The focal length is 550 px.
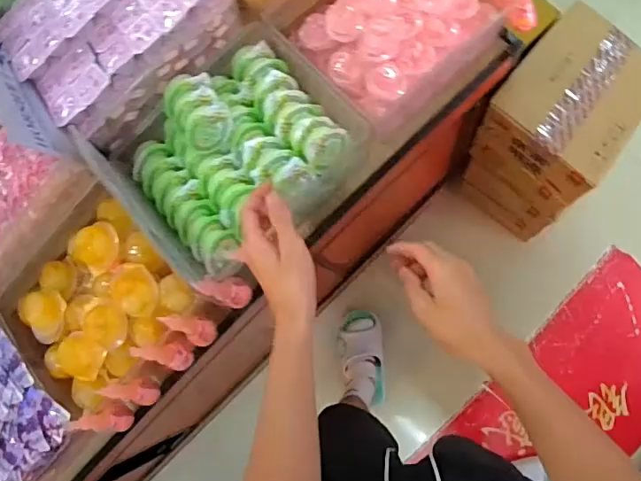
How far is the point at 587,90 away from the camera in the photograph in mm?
859

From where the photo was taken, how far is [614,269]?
135.0 cm

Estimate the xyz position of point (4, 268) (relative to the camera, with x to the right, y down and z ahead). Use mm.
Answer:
(-477, 49, 716)

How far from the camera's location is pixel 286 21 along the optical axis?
0.774 m

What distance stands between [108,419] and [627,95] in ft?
3.319

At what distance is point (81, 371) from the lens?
0.703m

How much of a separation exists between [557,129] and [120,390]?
2.657 feet

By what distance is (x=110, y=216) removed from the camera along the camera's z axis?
76.1 cm

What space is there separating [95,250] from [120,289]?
0.067 m

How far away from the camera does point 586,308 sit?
4.401 feet

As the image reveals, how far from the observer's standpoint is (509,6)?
717 millimetres

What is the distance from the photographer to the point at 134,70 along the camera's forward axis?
2.314 ft

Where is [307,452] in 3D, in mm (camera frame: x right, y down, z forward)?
(-18, 193, 474)

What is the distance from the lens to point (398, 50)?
717 mm

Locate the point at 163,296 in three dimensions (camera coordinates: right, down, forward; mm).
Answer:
(-219, 79, 734)
